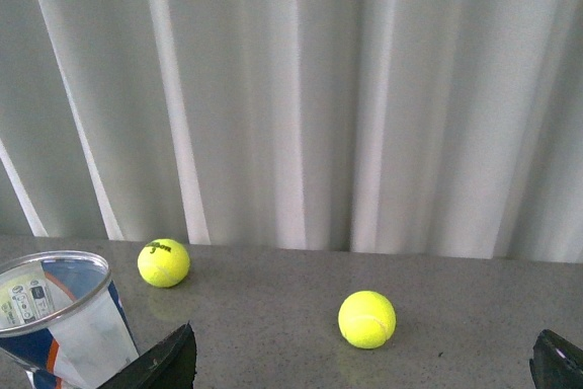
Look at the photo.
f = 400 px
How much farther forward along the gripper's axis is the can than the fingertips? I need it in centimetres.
9.8 cm
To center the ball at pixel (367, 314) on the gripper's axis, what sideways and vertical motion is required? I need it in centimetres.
Right by 4.0 cm / down by 22.3 cm
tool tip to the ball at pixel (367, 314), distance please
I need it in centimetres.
36.0 cm
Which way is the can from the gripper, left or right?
Left
